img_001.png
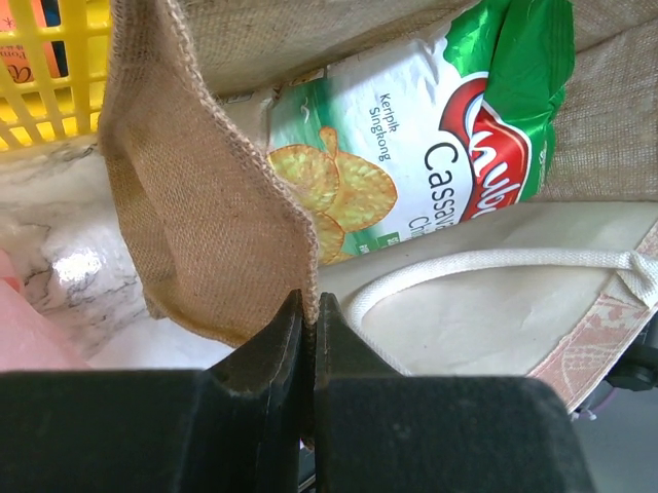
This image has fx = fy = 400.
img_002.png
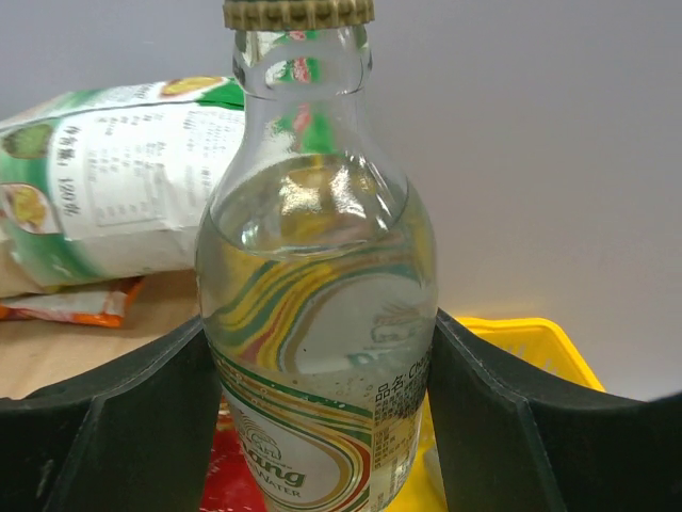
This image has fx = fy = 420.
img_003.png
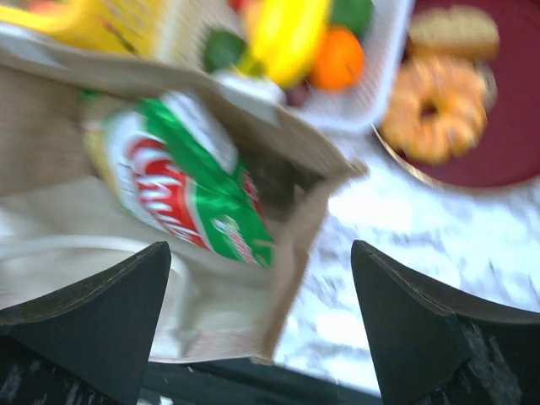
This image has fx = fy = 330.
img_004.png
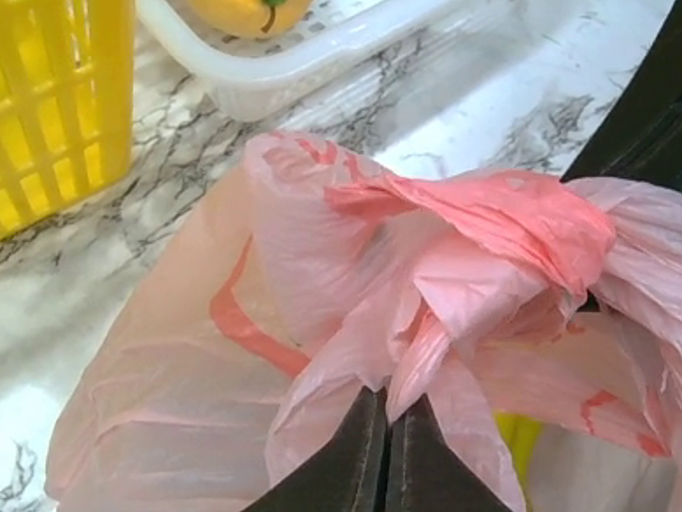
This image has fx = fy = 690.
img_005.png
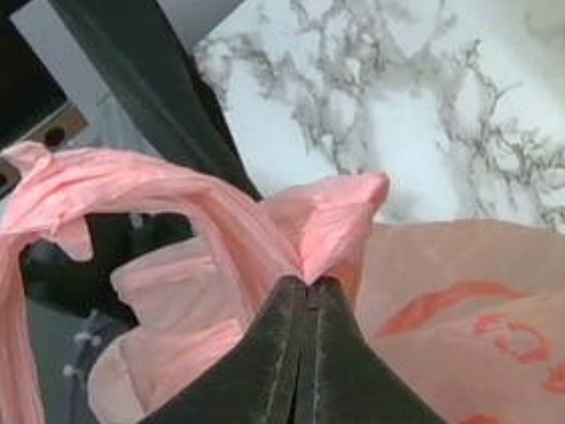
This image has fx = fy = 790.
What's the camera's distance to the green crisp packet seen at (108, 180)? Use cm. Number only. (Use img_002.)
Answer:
20.3
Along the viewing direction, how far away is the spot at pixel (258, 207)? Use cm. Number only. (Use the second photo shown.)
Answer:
7.7
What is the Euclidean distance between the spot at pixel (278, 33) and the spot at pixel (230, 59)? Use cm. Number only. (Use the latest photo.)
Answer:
5.8
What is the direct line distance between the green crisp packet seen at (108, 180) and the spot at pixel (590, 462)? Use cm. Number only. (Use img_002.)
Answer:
22.0
